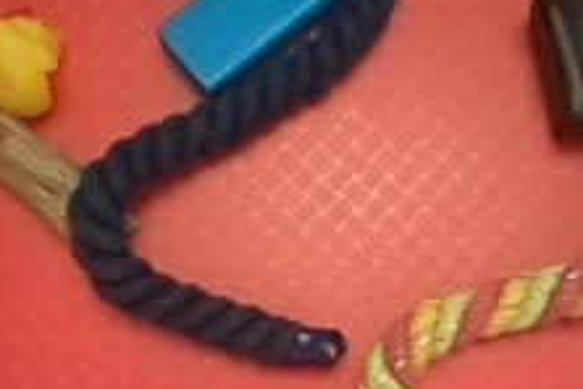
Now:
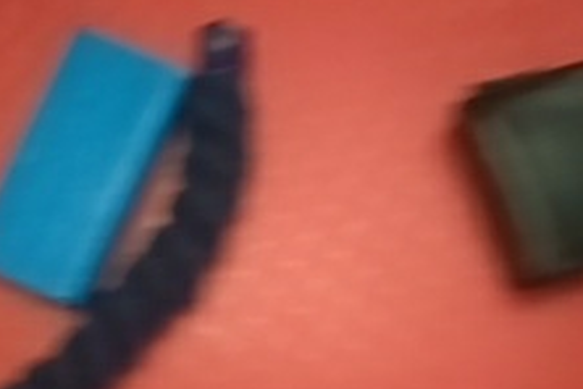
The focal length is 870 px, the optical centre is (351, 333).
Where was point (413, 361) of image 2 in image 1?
[473, 176]
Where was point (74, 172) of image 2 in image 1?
[263, 2]
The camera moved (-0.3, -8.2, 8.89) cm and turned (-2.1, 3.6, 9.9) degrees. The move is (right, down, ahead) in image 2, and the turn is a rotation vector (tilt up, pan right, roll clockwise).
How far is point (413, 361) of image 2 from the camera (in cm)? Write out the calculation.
In image 1: (473, 176)
Lens distortion: small
Corrected for the turn = (473, 176) rotated by (2.1, -3.6, -9.9) degrees = (387, 130)
Disparity in y = 130 - 361 = -231 px
Pixels from centre = 130 - 333 = -203 px
Depth = (focal length × move down - pixels from centre × move ahead) / disparity = (870 × (-8.2) - (-203) × 8.89) / (-231) = (-7134 - (-1804.67)) / (-231) = -5329.33 / (-231) = 23.1 cm
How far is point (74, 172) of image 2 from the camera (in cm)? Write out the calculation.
In image 1: (263, 2)
Lens distortion: small
Corrected for the turn = (263, 2) rotated by (2.1, -3.6, -9.9) degrees = (146, -13)
Disparity in y = -13 - 172 = -185 px
Pixels from centre = -13 - 333 = -346 px
Depth = (focal length × move down - pixels from centre × move ahead) / disparity = (870 × (-8.2) - (-346) × 8.89) / (-185) = (-7134 - (-3075.94)) / (-185) = -4058.06 / (-185) = 21.9 cm
